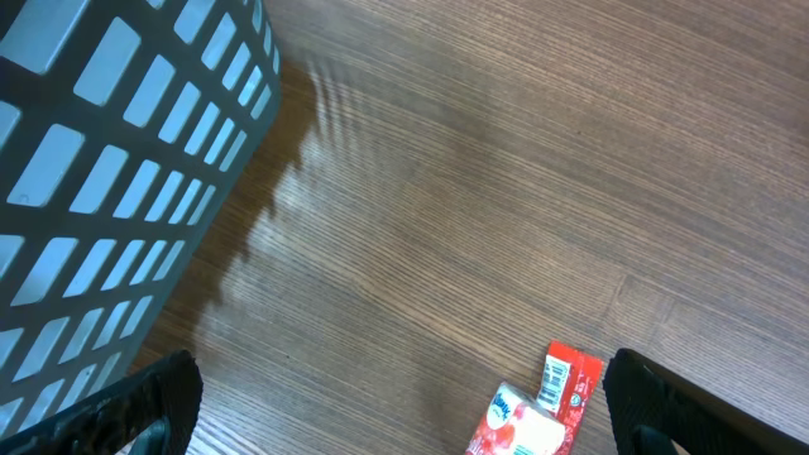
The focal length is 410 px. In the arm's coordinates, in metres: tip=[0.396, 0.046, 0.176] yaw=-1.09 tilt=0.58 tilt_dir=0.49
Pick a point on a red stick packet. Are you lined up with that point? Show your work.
Red stick packet: at (571, 374)
Where the gripper would land: (406, 312)
Offset right in the picture ≈ 0.109 m
Offset up in the picture ≈ -0.040 m
Picture right, in the arm's axes = (cos(yaw), sin(yaw)) = (cos(-1.09), sin(-1.09)) = (0.462, -0.887)
Picture up, in the arm's axes = (-sin(yaw), cos(yaw)) = (0.887, 0.462)
Move = offset right * picture right + offset up * picture up = 0.109 * (0.462, -0.887) + (-0.040) * (0.887, 0.462) = (0.015, -0.115) m
Goal = tip + move = (0.396, 0.046) + (0.015, -0.115) = (0.411, -0.069) m
Distance to move = sqrt(0.015^2 + (-0.115)^2) = 0.116 m
Lined up (within 0.02 m)? 0.116 >= 0.02, so no
